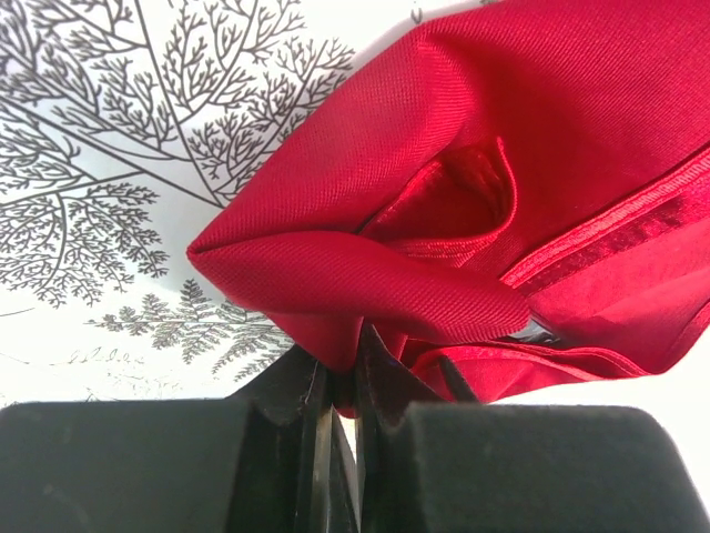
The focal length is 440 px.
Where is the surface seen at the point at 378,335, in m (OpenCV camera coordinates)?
(0.009, 0.018, 0.117)

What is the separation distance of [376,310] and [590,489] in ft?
0.220

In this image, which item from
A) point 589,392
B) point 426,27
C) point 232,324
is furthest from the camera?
point 589,392

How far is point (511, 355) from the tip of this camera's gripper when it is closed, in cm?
8.6

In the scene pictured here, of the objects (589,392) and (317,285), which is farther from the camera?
(589,392)

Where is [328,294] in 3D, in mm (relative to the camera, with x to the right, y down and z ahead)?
(-4, 5, 91)

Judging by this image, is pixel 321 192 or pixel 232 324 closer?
pixel 321 192

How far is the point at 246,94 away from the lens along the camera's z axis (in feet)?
0.264

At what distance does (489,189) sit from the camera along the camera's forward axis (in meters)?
0.111

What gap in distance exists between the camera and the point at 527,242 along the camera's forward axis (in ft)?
0.443

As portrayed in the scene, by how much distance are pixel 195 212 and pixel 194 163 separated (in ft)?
0.045

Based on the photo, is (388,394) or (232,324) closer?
(388,394)

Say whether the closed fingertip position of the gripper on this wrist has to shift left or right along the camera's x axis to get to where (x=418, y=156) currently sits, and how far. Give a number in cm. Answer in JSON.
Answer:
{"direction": "right", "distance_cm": 1.7}

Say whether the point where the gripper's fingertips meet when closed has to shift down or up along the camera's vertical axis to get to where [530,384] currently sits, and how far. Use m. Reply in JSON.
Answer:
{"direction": "down", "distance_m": 0.038}

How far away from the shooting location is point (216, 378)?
16.6cm

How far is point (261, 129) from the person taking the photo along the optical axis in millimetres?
87

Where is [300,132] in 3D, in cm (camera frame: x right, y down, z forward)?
(-0.9, -2.8, 8.7)

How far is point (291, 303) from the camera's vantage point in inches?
3.66

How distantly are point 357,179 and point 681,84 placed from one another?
71 millimetres

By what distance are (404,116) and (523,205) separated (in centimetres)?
5.5

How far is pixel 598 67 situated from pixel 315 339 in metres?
0.085

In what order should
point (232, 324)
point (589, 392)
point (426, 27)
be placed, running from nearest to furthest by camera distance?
point (426, 27) → point (232, 324) → point (589, 392)

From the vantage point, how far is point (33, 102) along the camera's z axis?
0.072m

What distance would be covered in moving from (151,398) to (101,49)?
133 millimetres

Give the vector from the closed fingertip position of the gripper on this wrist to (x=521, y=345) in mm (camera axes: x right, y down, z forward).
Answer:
(77, 14, 37)

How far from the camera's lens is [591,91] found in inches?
3.62

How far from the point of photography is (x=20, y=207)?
8.7 centimetres
